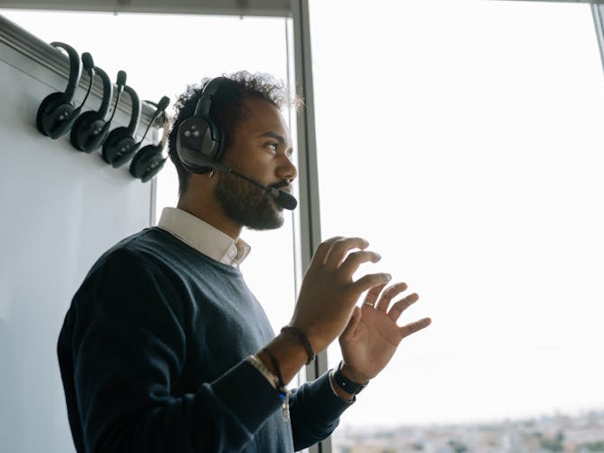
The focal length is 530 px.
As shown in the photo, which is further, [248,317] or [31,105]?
[31,105]

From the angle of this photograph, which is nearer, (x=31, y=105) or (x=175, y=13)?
(x=31, y=105)

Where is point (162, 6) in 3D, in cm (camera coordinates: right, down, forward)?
(-44, -69, 168)

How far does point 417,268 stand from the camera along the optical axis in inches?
59.4

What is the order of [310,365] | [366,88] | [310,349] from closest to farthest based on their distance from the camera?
1. [310,349]
2. [310,365]
3. [366,88]

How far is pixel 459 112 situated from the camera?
1663mm

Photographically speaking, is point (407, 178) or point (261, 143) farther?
point (407, 178)

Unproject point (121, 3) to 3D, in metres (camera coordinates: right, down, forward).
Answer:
(-0.56, -0.70, 1.67)

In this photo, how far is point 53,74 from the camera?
114 centimetres

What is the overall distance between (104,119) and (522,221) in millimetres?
1209

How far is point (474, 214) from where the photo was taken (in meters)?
1.59

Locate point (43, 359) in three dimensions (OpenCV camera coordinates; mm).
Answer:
(-505, 260, 1047)

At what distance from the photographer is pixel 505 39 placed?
5.73 ft

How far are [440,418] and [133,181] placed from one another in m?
1.03

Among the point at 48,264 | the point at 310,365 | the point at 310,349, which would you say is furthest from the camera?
the point at 310,365

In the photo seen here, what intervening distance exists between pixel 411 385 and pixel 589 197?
0.82 metres

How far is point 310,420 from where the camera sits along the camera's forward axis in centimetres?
105

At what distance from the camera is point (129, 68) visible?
1.64 meters

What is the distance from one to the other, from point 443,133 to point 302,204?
0.52 metres

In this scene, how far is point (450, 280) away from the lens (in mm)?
1511

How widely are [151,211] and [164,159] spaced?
0.16 m

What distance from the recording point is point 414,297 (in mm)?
1047

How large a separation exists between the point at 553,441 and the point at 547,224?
621 mm
